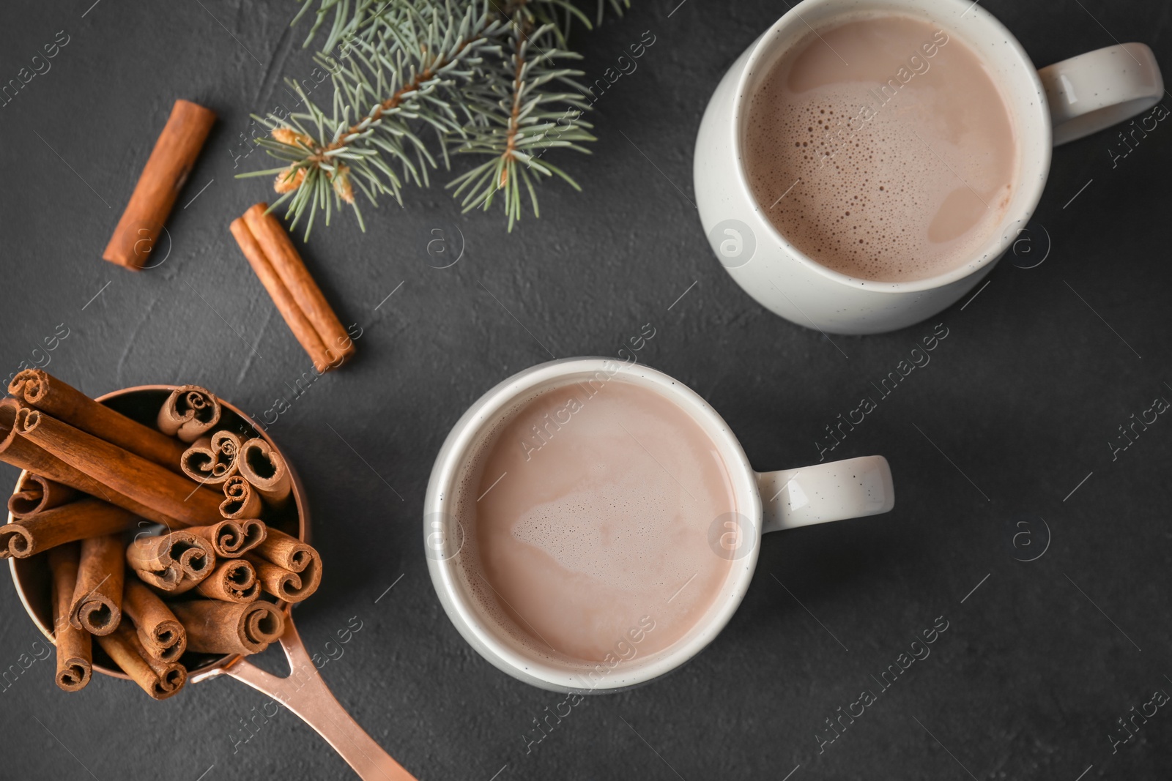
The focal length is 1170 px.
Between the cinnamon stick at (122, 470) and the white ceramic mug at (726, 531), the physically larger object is the white ceramic mug.
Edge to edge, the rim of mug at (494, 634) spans 0.089 meters.
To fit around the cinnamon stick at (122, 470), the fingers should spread 0.013 meters.
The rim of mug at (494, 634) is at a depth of 0.311 meters.
